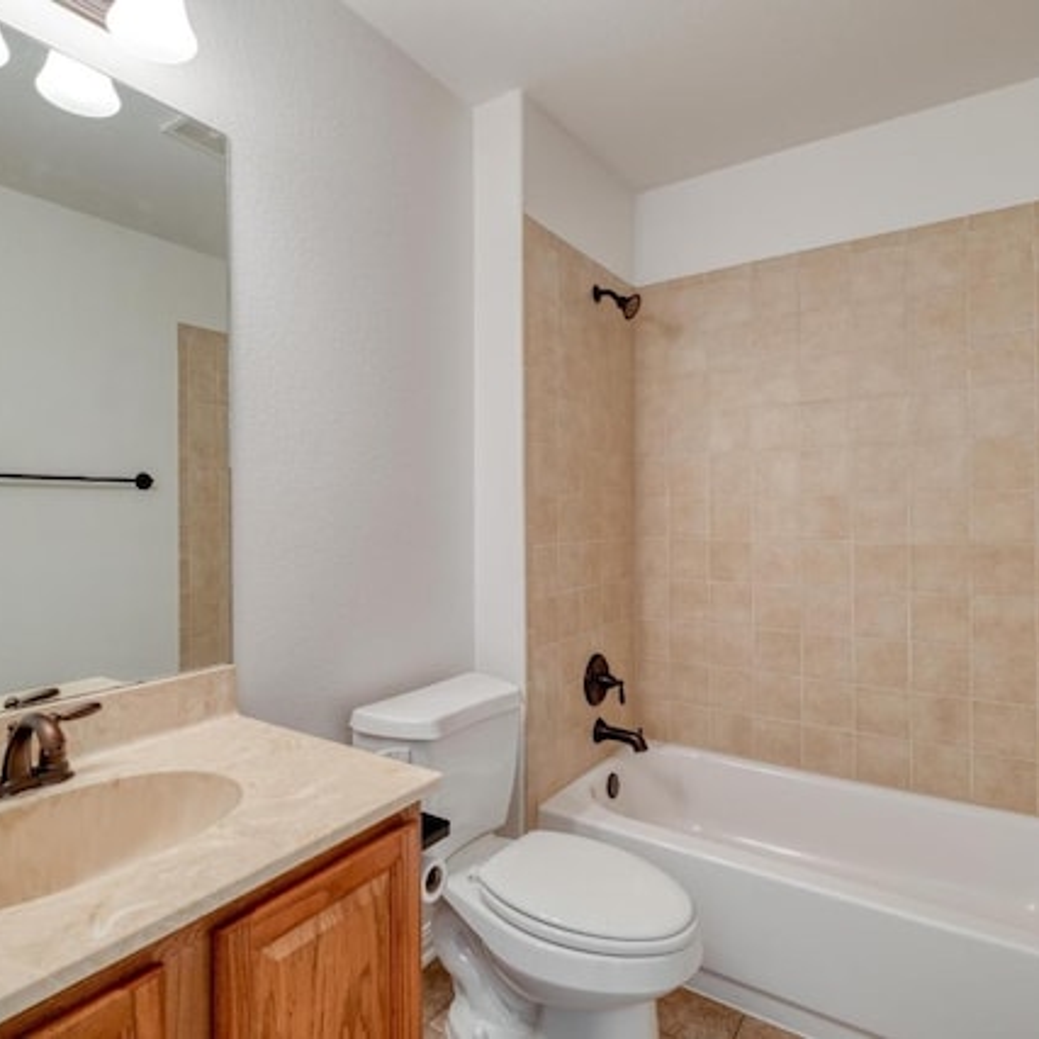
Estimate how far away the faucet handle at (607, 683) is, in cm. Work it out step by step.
Edge pixels: (595, 652), (595, 707)
Real size ≈ 18.4 cm
Size in pixels = 707 - 652 = 55 px
Focal length ≈ 670 px
Distance from the camera = focal length × real size / size in pixels = 670 × 18.4 / 55 = 224.1 cm
